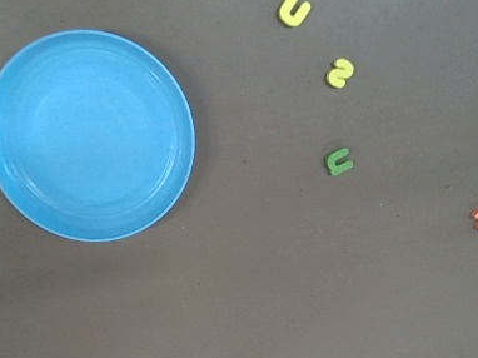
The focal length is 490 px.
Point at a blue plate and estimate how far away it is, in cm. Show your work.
Location: (90, 133)
Edges: (88, 30), (88, 240)
Size in the image = 240 - 30 = 210 px
Physical size ≈ 19.8 cm
Distance from the camera = focal length * physical size / size in the image = 490 * 19.8 / 210 = 46.2 cm
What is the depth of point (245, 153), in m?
0.491
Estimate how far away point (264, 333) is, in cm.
57.4
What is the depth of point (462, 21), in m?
0.451
